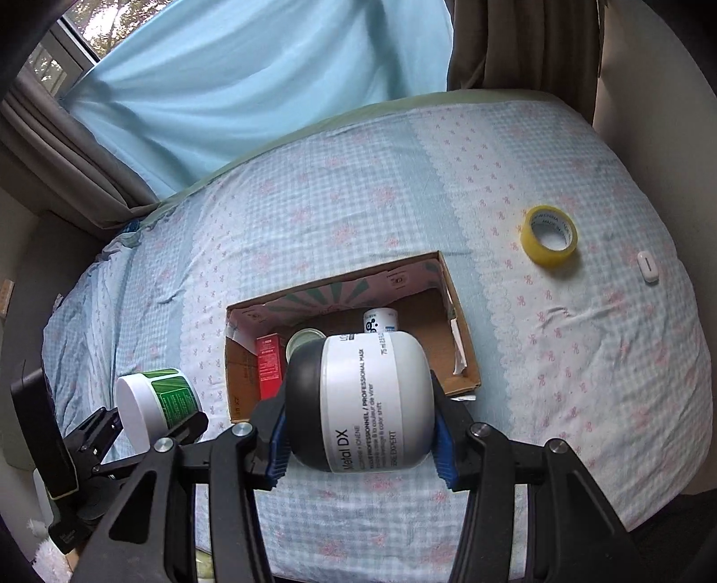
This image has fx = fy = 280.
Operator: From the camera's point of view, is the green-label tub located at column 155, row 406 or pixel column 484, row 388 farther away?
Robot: pixel column 484, row 388
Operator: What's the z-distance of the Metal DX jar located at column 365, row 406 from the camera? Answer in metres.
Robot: 0.071
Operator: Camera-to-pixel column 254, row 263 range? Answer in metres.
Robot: 0.519
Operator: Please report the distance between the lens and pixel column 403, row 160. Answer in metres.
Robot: 0.499
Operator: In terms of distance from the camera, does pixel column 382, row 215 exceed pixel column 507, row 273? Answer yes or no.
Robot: yes
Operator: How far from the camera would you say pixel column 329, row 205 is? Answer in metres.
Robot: 0.511
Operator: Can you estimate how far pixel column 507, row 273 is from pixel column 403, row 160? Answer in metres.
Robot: 0.308
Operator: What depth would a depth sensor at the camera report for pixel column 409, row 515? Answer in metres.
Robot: 0.298
